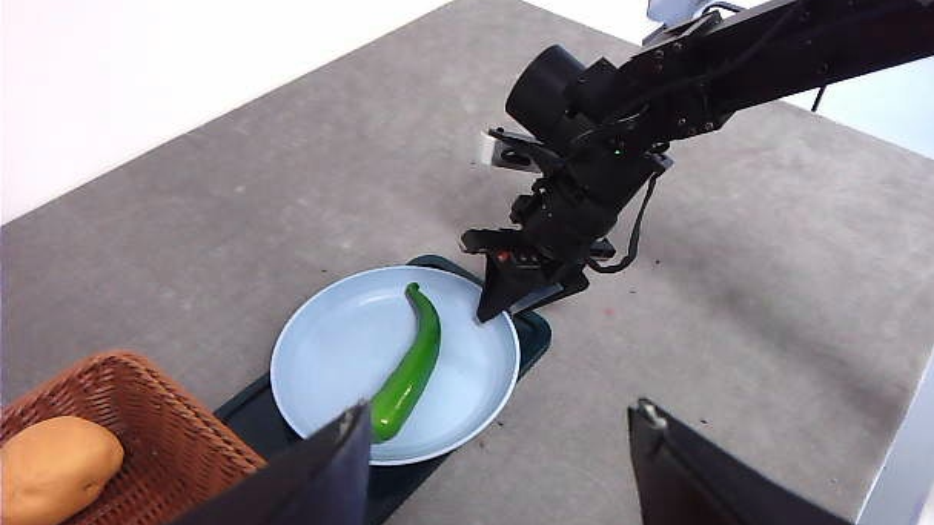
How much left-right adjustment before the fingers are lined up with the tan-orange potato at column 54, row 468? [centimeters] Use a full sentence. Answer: The lateral shift required before the jaws line up with the tan-orange potato at column 54, row 468 is 28.7 centimetres to the left.
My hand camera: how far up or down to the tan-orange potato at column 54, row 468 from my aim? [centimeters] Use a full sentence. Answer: For the arm to point straight at the tan-orange potato at column 54, row 468, its up/down shift in the gripper's own frame is 19.6 centimetres down.
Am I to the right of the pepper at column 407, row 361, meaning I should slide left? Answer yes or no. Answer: yes
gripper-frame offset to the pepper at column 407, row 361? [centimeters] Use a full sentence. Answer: The fingertips will meet the pepper at column 407, row 361 after a gripper-frame move of 7.8 centimetres to the left, 18.8 centimetres down and 39.8 centimetres forward.
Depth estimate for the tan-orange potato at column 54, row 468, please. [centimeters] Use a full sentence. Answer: Seen from the camera, the tan-orange potato at column 54, row 468 lies at a depth of 44.8 centimetres.
